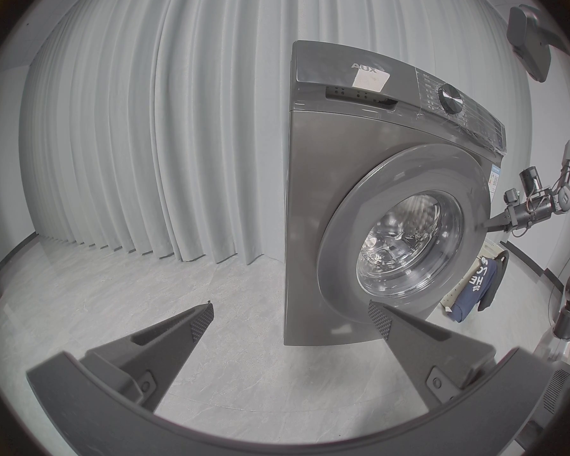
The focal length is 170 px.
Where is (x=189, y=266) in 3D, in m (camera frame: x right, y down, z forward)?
(-0.590, 0.244, 0.928)

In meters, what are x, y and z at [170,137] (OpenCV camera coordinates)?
(-0.564, -0.437, 0.644)

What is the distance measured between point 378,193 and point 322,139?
0.12 m

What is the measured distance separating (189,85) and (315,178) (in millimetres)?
796

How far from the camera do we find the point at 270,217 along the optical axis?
86.8 cm

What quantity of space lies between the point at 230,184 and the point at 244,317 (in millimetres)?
623

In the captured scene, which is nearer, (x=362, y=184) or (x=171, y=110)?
(x=362, y=184)

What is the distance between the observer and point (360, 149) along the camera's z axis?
0.24m

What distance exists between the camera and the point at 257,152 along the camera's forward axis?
74.0 cm

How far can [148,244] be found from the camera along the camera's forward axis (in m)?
0.95

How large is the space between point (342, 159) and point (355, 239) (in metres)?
0.14

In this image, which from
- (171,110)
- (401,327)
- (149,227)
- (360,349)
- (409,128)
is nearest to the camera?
(401,327)

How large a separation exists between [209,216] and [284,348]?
2.333 ft

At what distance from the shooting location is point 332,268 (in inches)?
12.33

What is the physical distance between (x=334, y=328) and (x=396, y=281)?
0.804 feet

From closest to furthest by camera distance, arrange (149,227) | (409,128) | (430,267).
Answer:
(409,128)
(430,267)
(149,227)

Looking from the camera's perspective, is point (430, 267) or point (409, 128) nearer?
point (409, 128)

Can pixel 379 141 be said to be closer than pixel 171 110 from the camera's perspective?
Yes

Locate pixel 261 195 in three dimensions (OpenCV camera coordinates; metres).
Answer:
(-0.121, -0.166, 0.832)

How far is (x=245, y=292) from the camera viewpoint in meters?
0.79

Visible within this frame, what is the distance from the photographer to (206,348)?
0.52 m

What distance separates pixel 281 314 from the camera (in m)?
0.68

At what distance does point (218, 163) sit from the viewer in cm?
75.8
